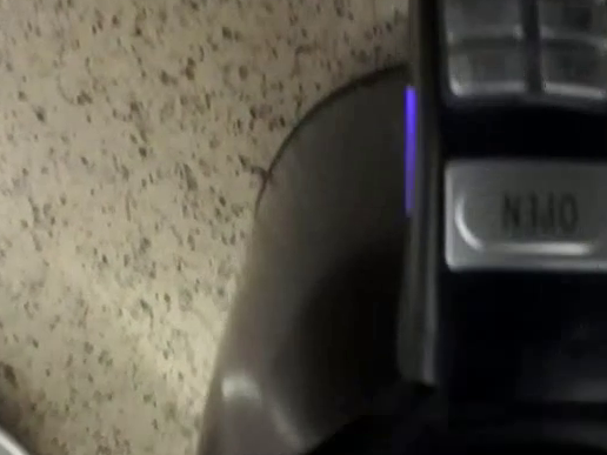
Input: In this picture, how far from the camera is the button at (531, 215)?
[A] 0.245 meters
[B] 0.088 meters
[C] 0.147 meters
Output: C
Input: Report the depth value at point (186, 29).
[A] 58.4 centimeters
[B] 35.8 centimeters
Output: B
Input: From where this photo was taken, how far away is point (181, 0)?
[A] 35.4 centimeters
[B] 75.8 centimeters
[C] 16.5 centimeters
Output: A
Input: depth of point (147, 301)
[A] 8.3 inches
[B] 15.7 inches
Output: B
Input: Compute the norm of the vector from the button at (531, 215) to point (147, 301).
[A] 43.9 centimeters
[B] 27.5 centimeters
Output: B
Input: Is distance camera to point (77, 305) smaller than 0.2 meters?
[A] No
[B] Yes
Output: A
